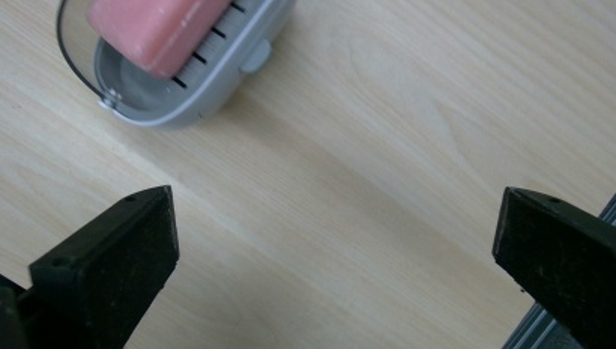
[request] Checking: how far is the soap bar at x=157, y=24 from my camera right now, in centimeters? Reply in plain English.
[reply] The soap bar at x=157, y=24 sits 14.9 centimeters from the camera.
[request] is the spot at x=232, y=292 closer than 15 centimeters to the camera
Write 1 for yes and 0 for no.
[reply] 0
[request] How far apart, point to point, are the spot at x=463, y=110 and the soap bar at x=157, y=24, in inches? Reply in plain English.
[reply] From the spot at x=463, y=110 to the soap bar at x=157, y=24 it is 7.6 inches.
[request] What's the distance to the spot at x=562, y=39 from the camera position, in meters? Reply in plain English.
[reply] Measured from the camera, the spot at x=562, y=39 is 0.224 meters away.
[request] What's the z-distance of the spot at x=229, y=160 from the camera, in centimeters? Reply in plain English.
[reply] Along the camera's viewing axis, the spot at x=229, y=160 is 21.5 centimeters out.
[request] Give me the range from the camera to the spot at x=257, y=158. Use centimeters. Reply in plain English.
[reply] The spot at x=257, y=158 has a depth from the camera of 21.7 centimeters.
